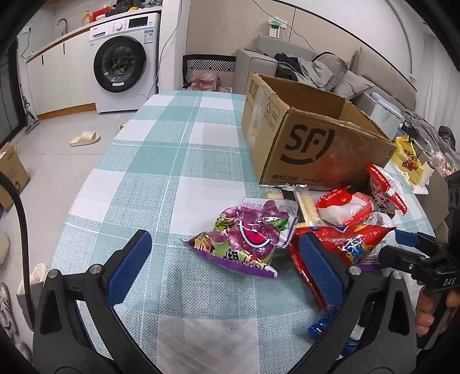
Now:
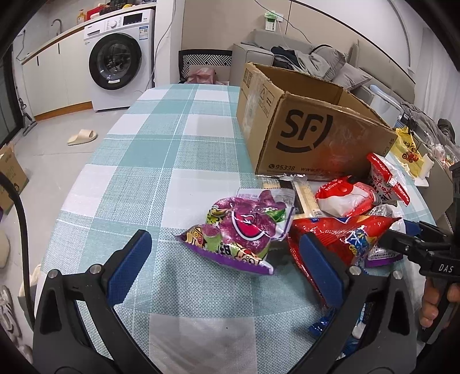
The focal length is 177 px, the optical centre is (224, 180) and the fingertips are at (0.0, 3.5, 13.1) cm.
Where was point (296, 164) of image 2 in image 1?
[299, 175]
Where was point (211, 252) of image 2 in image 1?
[220, 257]
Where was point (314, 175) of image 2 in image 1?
[315, 185]
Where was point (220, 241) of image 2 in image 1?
[228, 248]
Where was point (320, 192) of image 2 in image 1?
[320, 201]
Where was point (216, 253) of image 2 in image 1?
[224, 259]
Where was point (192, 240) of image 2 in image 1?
[200, 246]
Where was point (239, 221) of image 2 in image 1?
[247, 230]
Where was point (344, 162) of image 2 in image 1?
[344, 172]
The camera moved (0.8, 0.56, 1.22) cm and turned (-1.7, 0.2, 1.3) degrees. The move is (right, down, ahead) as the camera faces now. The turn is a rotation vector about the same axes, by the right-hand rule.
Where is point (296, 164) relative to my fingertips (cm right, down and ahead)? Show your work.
Same point in image 1: (299, 175)
Lens distortion: small
Without the rotation = (299, 175) rotated by (1.7, -0.2, -1.3) degrees = (298, 168)
Parallax in y = 168 − 164 = 4 px, too small to triangulate
Depth by eye ≈ 25.6 cm
Right of the camera ≈ 11.0 cm
Down from the camera ≈ -2.5 cm
Offset = (right, down, depth) − fingertips = (11.0, -2.5, 25.6) − (0.0, 3.5, 13.1) = (11.0, -6.0, 12.5) cm
Between the fingers? no
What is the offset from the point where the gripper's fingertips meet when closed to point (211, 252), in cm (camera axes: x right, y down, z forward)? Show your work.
Same point in image 1: (220, 257)
Lens distortion: small
Without the rotation = (220, 257) rotated by (1.7, -0.2, -1.3) degrees = (221, 251)
Parallax in x = 221 − 211 = 10 px
Pixels from centre = 221 − 224 = -3 px
Depth = (focal length × move right − pixels from centre × move ahead) / parallax = (177 × 0.8 − (-3) × 1.22) / 10 = (141.6 − (-3.66)) / 10 = 145.26 / 10 = 14.5 cm
Right of the camera ≈ -1.2 cm
Down from the camera ≈ 6.3 cm
Offset = (right, down, depth) − fingertips = (-1.2, 6.3, 14.5) − (0.0, 3.5, 13.1) = (-1.2, 2.8, 1.4) cm
Between the fingers? no
